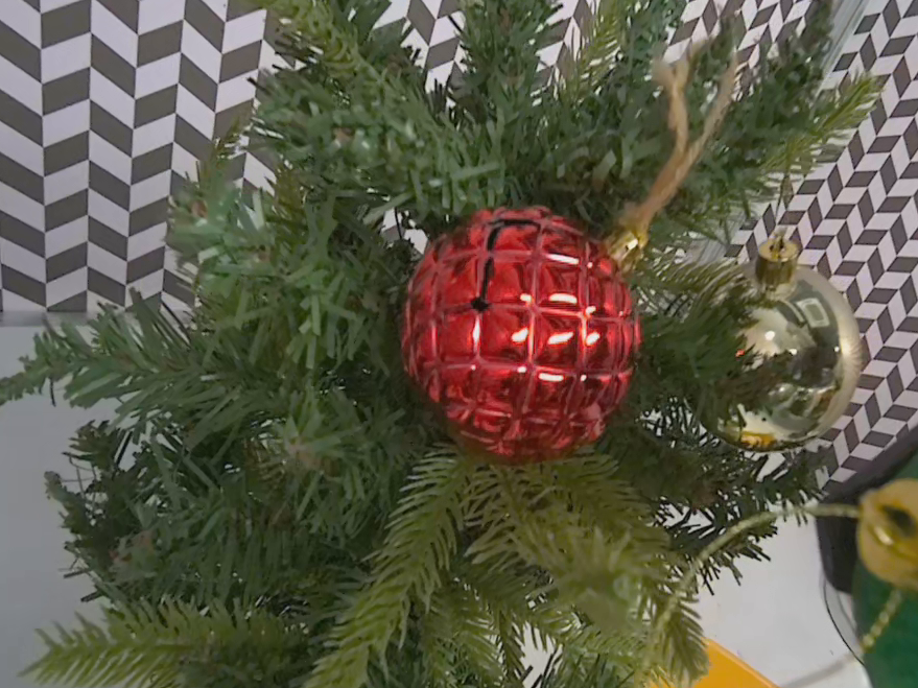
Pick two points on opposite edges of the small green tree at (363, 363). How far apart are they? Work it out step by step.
Real size ≈ 19.1 cm
Opposite edges: (25, 360), (752, 367)
Size in pixels = √((752 − 25)² + (367 − 360)²) = 727 px
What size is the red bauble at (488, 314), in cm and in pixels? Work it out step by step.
Real size ≈ 5.2 cm
Opposite edges: (415, 271), (624, 394)
Size in pixels = √((624 − 415)² + (394 − 271)²) = 243 px
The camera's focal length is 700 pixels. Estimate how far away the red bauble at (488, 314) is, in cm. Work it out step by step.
Distance = focal length × real size / size in pixels = 700 × 5.2 / 243 = 15.0 cm
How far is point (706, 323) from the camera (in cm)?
20.5
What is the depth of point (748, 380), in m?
0.199
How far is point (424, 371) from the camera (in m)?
0.148
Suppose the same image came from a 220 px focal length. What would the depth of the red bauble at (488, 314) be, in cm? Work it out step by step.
Distance = focal length × real size / size in pixels = 220 × 5.2 / 243 = 4.7 cm
